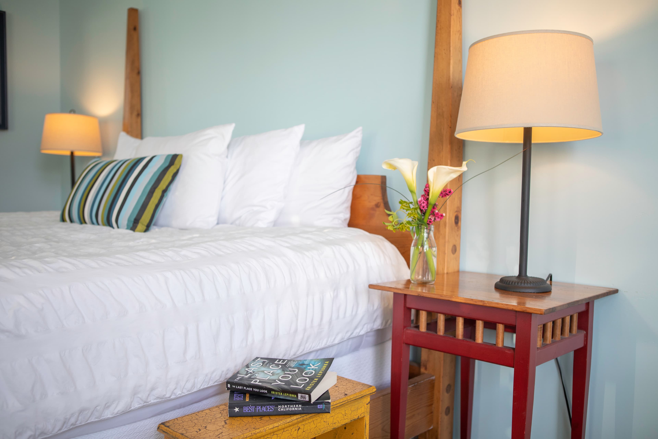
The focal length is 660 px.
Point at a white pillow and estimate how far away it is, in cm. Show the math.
Location: (192, 174)
Opposite edges: (174, 137), (209, 227)
Size in pixels = sqrt((209 - 174)**2 + (227 - 137)**2) = 97 px
True size ~ 34.3 cm
Depth = focal length * true size / size in pixels = 660 * 34.3 / 97 = 233.4 cm
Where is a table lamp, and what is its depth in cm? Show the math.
Location: (530, 105)
Opposite edges: (516, 291), (535, 30)
Size in pixels = sqrt((535 - 516)**2 + (291 - 30)**2) = 262 px
True size ~ 63.8 cm
Depth = focal length * true size / size in pixels = 660 * 63.8 / 262 = 160.7 cm
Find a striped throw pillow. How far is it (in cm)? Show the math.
Location: (122, 192)
Opposite edges: (61, 214), (180, 167)
Size in pixels = sqrt((180 - 61)**2 + (214 - 167)**2) = 128 px
True size ~ 44.1 cm
Depth = focal length * true size / size in pixels = 660 * 44.1 / 128 = 227.4 cm
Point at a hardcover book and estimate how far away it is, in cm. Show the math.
Location: (284, 378)
Opposite edges: (226, 380), (335, 378)
Size in pixels = sqrt((335 - 226)**2 + (380 - 378)**2) = 109 px
True size ~ 23.7 cm
Depth = focal length * true size / size in pixels = 660 * 23.7 / 109 = 143.5 cm
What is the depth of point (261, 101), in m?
2.824
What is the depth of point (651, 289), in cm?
172.5
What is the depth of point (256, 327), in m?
1.627
